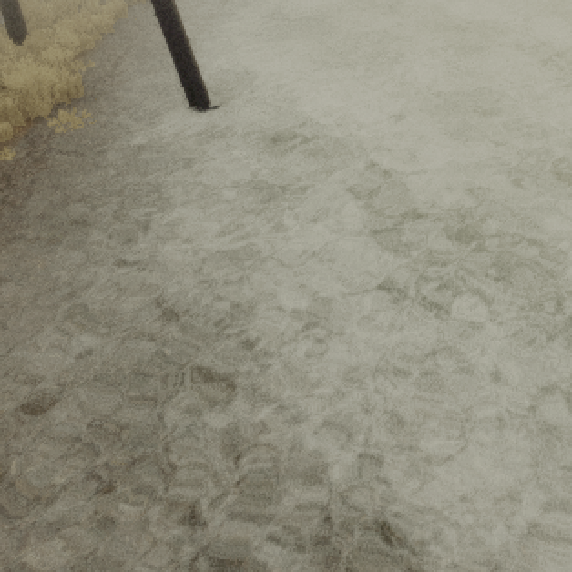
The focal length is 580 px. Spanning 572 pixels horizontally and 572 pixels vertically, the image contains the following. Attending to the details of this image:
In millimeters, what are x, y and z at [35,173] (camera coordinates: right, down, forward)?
(-2671, -1223, 6326)

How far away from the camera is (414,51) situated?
911cm

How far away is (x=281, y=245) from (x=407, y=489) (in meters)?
2.49

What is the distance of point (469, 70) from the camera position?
8.39m

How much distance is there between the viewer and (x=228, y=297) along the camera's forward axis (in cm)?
462

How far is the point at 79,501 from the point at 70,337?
1.36m

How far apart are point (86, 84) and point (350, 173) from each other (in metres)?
4.58

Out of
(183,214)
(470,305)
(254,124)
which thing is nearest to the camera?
(470,305)

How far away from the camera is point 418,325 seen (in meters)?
4.28

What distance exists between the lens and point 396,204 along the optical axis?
18.3 feet

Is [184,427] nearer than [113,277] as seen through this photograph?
Yes

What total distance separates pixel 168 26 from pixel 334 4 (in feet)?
19.0

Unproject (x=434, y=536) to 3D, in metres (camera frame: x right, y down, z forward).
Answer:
(0.78, 1.28, 3.07)

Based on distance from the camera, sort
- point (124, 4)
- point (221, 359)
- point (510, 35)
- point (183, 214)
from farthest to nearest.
point (124, 4)
point (510, 35)
point (183, 214)
point (221, 359)

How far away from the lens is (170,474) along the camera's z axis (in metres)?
3.43

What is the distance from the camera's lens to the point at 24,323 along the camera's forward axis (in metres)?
4.49

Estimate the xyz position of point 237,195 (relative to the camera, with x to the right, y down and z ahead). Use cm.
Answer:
(-47, -92, 583)

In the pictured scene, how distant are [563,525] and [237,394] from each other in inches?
79.3

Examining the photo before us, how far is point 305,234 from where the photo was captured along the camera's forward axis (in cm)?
526

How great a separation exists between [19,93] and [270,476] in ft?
21.2

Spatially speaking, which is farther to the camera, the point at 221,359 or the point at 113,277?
the point at 113,277

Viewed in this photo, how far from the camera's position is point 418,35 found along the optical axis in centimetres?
977

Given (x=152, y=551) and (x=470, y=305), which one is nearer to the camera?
(x=152, y=551)
